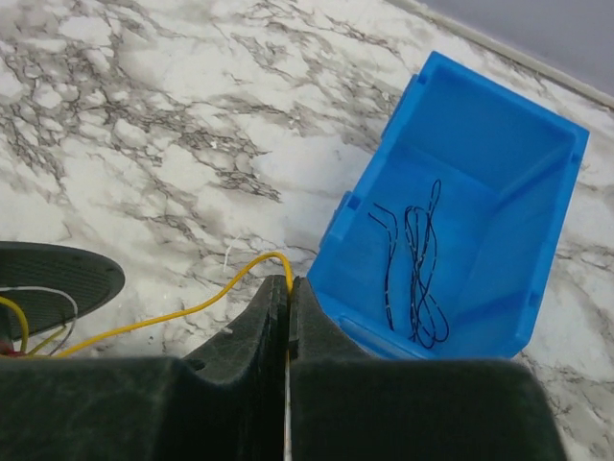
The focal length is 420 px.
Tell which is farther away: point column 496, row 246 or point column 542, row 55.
Point column 542, row 55.
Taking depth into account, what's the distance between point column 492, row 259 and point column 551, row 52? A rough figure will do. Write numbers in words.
Three hundred thirty-eight millimetres.
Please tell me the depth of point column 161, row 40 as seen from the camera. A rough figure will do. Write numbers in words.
Four hundred sixty-three millimetres.
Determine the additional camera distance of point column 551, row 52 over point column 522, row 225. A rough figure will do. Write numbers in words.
One hundred seventy-eight millimetres.
